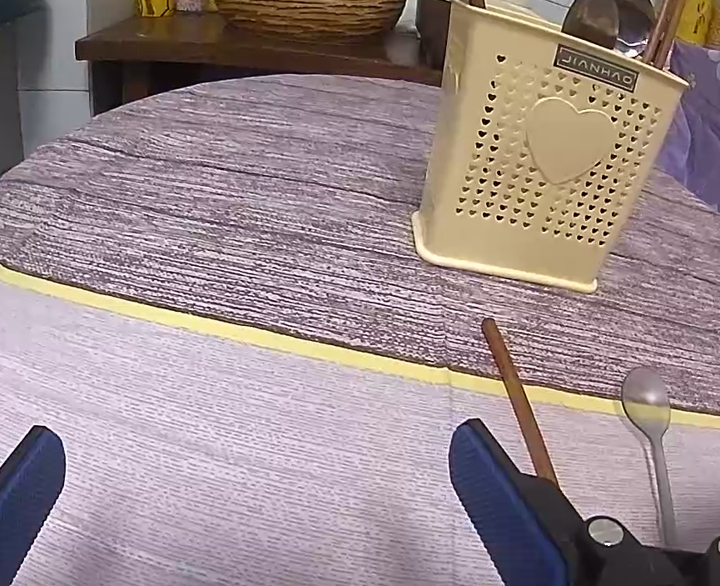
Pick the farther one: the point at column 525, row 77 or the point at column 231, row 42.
The point at column 231, row 42.

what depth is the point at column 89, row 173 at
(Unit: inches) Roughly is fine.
13 in.

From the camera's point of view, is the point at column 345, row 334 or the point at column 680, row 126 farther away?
The point at column 680, row 126.

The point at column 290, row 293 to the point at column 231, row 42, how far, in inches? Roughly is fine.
26 in.

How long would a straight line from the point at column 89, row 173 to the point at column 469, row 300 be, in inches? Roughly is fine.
11 in.

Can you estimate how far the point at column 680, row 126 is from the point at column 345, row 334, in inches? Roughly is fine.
40 in.

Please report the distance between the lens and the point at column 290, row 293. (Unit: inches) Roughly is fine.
11 in.

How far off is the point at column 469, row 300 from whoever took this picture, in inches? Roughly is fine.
12 in.

